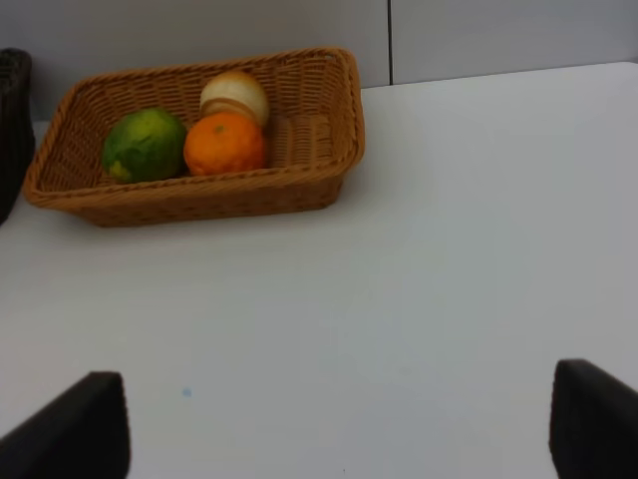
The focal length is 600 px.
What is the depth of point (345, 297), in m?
0.476
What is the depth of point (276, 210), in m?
0.545
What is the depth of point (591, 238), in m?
0.493
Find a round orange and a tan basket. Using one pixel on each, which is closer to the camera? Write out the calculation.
Round orange: at (224, 142), depth ≈ 53.0 cm
Tan basket: at (311, 85), depth ≈ 63.4 cm
Depths: 53.0 < 63.4
Closer to the camera: round orange
